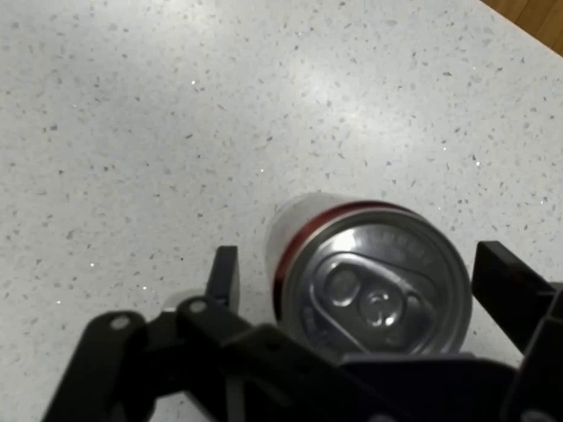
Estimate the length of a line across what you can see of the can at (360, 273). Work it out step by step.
True span ≈ 5.5 cm
Edge pixels: (270, 280), (464, 266)
Span in the image = sqrt((464 - 270)^2 + (280 - 266)^2) = 195 px
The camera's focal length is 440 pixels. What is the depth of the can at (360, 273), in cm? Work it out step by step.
Distance from the camera = focal length * true span / span in the image = 440 * 5.5 / 195 = 12.4 cm
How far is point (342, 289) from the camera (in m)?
0.122
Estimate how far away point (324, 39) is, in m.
0.218
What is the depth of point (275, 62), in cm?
21.7
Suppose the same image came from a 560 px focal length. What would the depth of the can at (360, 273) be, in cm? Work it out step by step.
Distance from the camera = focal length * true span / span in the image = 560 * 5.5 / 195 = 15.8 cm
